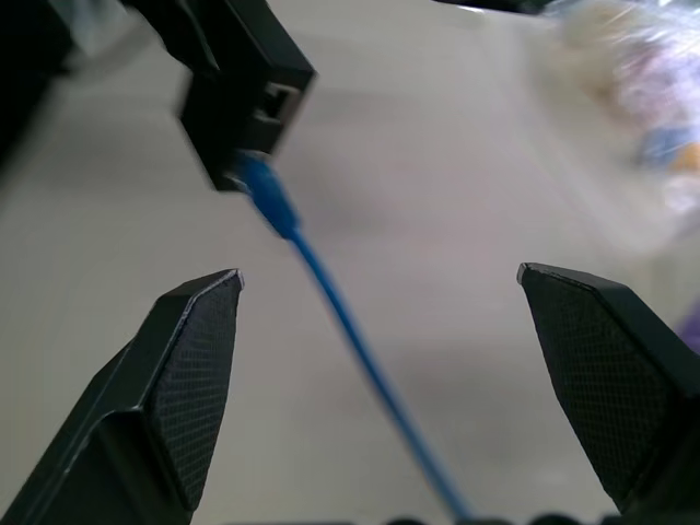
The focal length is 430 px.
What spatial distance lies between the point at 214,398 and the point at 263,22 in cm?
10.5

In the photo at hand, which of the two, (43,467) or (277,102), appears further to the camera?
(277,102)

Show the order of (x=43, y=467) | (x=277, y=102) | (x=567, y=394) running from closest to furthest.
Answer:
(x=43, y=467), (x=567, y=394), (x=277, y=102)

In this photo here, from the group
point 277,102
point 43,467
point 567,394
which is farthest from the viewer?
point 277,102

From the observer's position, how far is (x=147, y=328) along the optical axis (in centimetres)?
7.0

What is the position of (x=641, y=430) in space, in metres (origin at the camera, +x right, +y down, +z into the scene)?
(0.044, 0.025, 0.063)

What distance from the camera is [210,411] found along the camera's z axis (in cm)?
7.8

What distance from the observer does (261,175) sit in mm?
140

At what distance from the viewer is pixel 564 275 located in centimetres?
8.6

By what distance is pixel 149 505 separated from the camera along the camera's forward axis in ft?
0.203

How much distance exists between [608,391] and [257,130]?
11.2 centimetres

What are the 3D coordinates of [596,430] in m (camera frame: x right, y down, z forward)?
(0.044, 0.029, 0.074)

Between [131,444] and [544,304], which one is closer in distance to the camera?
[131,444]

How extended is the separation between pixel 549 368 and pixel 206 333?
0.072m

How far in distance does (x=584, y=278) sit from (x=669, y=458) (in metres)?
0.033

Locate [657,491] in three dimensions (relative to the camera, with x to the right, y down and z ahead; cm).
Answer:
(4.6, 3.4, 6.2)

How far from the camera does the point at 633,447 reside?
65mm

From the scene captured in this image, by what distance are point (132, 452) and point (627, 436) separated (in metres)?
0.073

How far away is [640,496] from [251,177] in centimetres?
12.4

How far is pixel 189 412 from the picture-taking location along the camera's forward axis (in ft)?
0.224

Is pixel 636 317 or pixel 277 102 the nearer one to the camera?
pixel 636 317

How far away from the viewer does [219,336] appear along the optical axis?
0.278 feet

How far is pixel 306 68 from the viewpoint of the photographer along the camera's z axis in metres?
0.125
